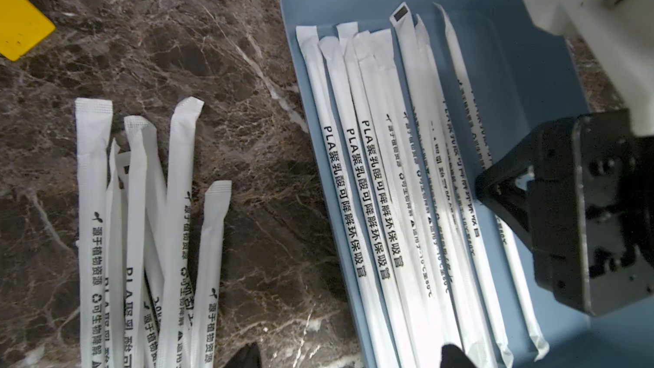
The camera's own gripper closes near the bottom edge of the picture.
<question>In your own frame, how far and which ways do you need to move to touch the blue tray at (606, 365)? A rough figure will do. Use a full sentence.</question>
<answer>For the jaws to reach the blue tray at (606, 365), they need to travel 7 in right, 4 in down and 2 in forward.</answer>
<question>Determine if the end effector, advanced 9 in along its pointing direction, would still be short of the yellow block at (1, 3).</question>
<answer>No</answer>
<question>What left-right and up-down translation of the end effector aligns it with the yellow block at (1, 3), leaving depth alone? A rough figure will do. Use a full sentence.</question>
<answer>To center the yellow block at (1, 3) on the tool axis, the gripper moves 7 in left and 4 in up.</answer>
